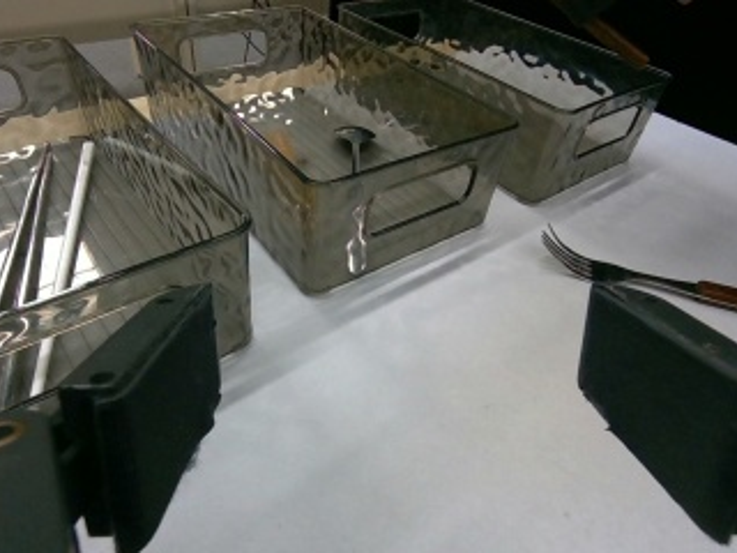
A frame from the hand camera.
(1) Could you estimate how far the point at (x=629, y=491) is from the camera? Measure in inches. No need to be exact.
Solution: 9 inches
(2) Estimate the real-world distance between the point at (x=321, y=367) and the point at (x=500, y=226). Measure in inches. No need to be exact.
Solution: 7 inches
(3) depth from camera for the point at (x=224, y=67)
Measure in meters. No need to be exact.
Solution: 0.44 meters
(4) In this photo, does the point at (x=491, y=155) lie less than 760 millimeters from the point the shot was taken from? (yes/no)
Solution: Yes
